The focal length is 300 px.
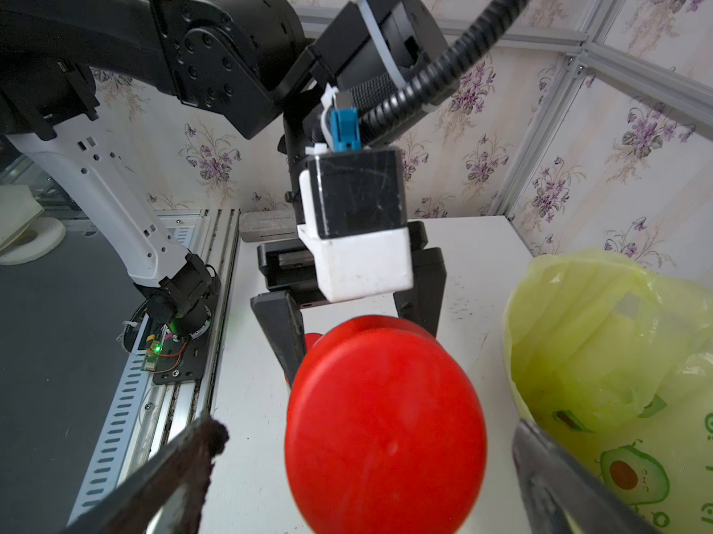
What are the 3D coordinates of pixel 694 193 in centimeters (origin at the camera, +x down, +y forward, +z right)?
(-10.8, 46.4, 53.3)

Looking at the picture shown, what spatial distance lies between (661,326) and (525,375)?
5.99 inches

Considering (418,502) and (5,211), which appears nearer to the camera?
(418,502)

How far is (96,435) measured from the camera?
419mm

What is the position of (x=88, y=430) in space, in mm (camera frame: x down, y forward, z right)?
(212, 422, -373)

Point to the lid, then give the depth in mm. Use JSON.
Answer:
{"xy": [384, 425], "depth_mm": 95}

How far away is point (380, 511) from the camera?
9.3 cm

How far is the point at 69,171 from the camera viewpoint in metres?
0.301

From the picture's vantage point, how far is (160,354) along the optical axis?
482 millimetres

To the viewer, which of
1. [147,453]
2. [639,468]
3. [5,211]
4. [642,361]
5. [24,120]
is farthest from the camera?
[5,211]

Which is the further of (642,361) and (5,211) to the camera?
(5,211)

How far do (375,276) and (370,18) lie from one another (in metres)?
0.119

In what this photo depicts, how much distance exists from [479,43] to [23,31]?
300 mm

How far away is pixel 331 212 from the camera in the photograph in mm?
99

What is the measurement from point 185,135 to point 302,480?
70.1cm

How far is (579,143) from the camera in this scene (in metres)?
0.641

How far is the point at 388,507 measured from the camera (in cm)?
9.3

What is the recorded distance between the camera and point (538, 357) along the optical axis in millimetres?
368
